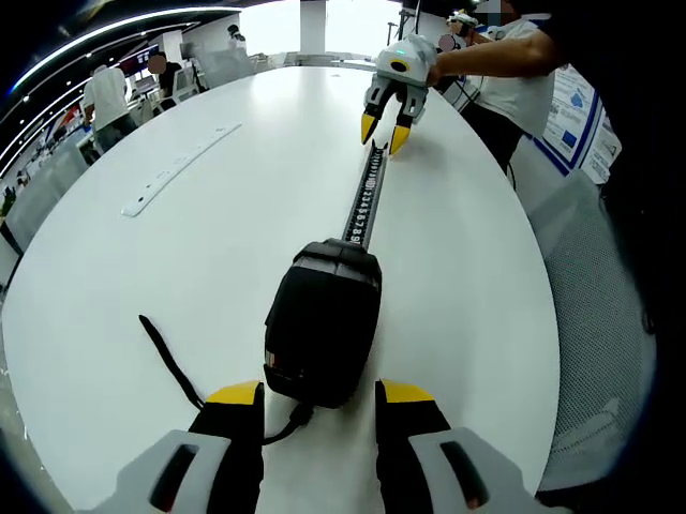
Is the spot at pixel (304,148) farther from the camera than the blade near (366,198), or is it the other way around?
spot at pixel (304,148)
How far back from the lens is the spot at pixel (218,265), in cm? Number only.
19.1
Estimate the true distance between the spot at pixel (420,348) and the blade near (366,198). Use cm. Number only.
16.3
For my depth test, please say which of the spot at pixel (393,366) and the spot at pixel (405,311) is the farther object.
spot at pixel (405,311)
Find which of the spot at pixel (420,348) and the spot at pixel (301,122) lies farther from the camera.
spot at pixel (301,122)
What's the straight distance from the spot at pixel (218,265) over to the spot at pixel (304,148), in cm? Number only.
22.9
